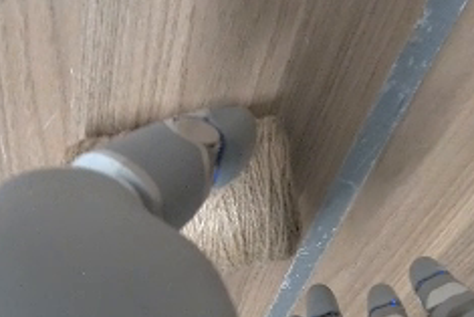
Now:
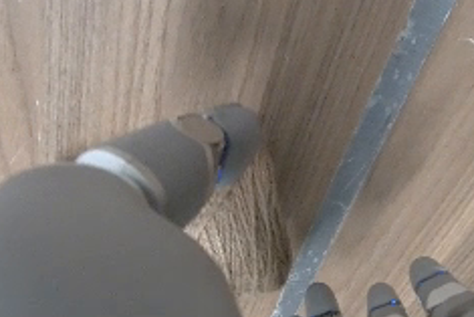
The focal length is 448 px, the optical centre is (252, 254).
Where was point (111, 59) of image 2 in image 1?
[142, 34]
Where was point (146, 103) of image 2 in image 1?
[172, 77]
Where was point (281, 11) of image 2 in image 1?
out of view
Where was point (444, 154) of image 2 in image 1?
[454, 140]
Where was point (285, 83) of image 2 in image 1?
[304, 64]
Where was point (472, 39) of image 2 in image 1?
out of view
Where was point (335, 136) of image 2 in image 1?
[350, 117]
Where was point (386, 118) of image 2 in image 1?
[399, 102]
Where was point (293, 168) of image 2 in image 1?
[308, 146]
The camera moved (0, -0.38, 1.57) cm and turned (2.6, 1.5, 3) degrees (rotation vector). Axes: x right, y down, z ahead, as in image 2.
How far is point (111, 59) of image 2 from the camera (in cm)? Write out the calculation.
Match in image 1: (142, 34)
Lens distortion: small, but non-square pixels can throw off triangulation
Depth by eye ~ 19.5 cm
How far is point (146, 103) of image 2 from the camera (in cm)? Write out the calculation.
Match in image 1: (172, 77)
Lens distortion: small, but non-square pixels can throw off triangulation
Depth by eye ~ 21.0 cm
